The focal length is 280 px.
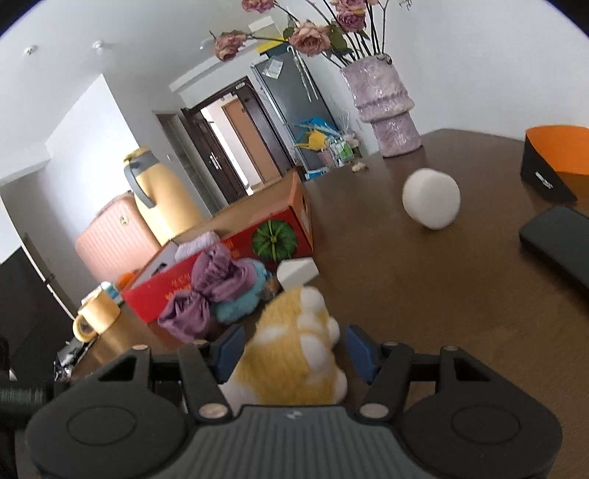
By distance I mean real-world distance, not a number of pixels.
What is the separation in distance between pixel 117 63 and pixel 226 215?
125.48 inches

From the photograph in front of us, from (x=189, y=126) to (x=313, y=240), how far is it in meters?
4.39

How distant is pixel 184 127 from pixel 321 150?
2557 mm

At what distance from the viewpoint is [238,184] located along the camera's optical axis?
4607 millimetres

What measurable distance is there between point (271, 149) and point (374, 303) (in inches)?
189.07

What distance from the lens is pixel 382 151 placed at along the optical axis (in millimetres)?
595

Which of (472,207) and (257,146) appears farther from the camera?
(257,146)

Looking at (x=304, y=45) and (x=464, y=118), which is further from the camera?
(x=464, y=118)

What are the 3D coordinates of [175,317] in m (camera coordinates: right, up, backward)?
(-0.129, -0.057, -0.272)

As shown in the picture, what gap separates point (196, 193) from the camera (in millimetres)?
3465

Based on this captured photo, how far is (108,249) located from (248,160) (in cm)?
457.4

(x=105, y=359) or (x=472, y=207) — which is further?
(x=105, y=359)

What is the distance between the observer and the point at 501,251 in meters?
0.19

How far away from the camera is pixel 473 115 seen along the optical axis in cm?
47.8

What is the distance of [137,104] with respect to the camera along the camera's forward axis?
8.479ft

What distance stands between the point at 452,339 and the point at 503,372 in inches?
1.79

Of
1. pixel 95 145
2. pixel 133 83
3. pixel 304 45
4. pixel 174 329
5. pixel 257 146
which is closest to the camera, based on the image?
pixel 174 329

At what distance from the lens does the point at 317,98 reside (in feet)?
8.74

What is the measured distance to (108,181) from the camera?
256.3 centimetres

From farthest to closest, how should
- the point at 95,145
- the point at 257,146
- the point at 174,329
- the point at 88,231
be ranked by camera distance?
the point at 257,146, the point at 95,145, the point at 88,231, the point at 174,329

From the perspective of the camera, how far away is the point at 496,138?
40.1cm

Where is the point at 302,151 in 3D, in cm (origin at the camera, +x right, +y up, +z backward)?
(8.3, 129.4, -295.5)

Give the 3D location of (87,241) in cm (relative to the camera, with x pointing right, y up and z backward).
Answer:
(-63.8, 7.1, -66.5)
